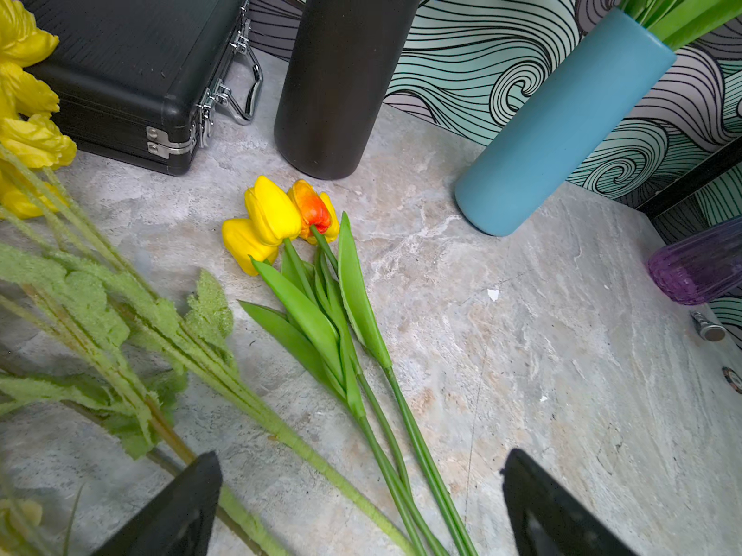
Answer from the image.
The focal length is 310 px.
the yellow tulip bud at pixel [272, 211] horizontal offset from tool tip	6 cm to the left
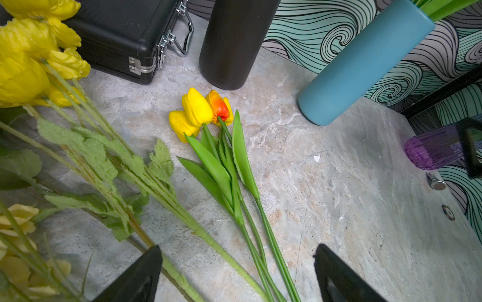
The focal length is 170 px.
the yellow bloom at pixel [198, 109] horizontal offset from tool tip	5 cm to the left
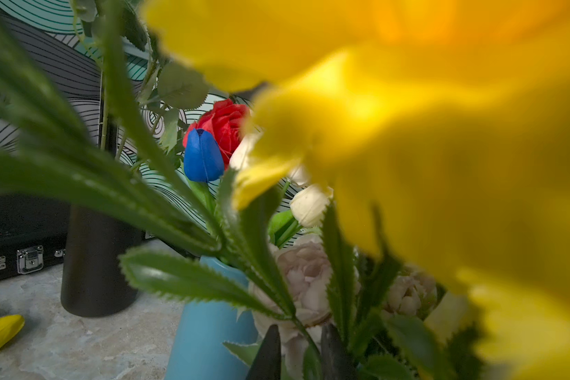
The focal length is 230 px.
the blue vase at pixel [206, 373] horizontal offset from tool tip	9 cm to the left
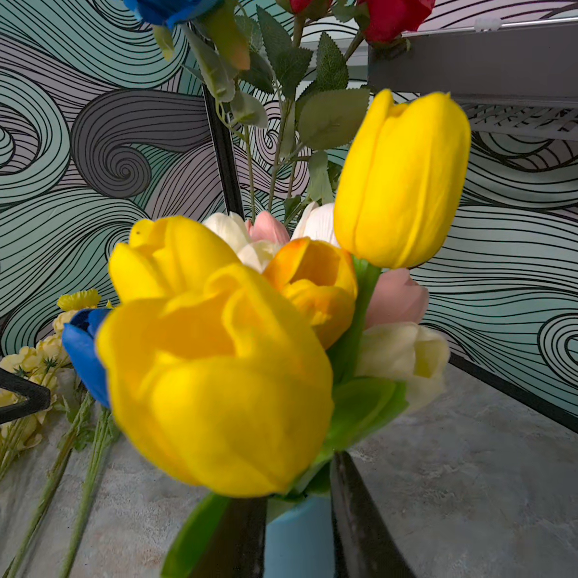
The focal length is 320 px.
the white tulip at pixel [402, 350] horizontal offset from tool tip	3 cm to the right
